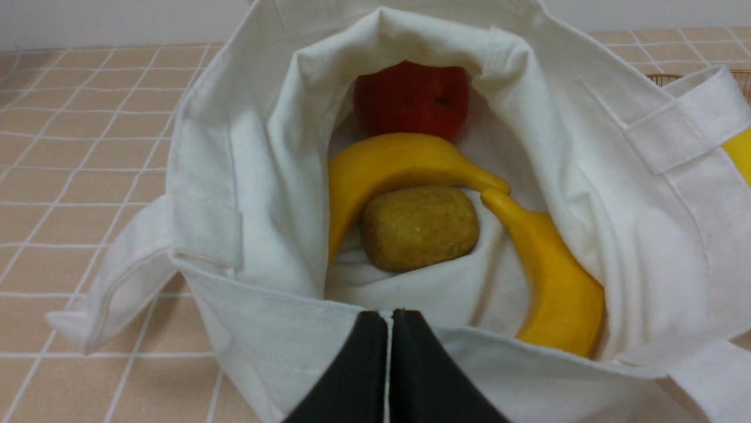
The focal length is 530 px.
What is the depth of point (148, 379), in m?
0.296
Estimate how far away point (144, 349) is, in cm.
31.0
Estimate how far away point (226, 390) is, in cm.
28.9
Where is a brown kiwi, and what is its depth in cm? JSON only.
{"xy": [419, 228], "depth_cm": 29.1}
